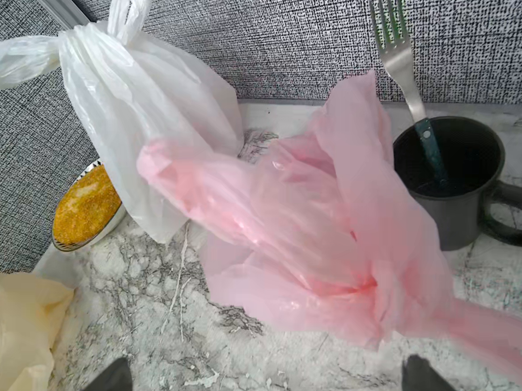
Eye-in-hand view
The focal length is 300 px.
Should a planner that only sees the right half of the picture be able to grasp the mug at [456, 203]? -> yes
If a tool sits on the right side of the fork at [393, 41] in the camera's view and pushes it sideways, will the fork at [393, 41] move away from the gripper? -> no
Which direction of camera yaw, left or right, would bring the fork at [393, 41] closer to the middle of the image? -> right
